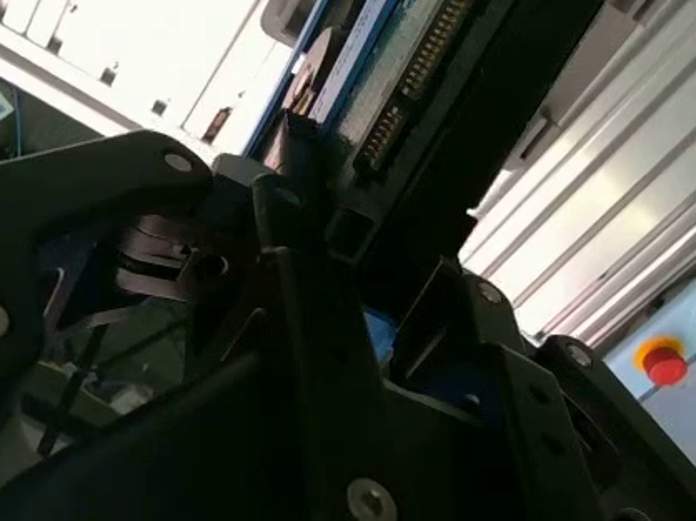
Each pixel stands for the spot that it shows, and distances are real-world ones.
<question>Any idea how far the spot at <482, 2> is from the spot at <458, 173>? A rough figure will do. Don't use digits.</question>
<answer>Three centimetres.</answer>
<question>Between the spot at <430, 435> and the spot at <482, 2>, which is nearer the lens?</question>
<answer>The spot at <430, 435>.</answer>
<question>Checking: how far is the spot at <588, 102> from my camera right now? A rough figure will do. Don't use digits.</question>
<answer>Forty-five centimetres.</answer>
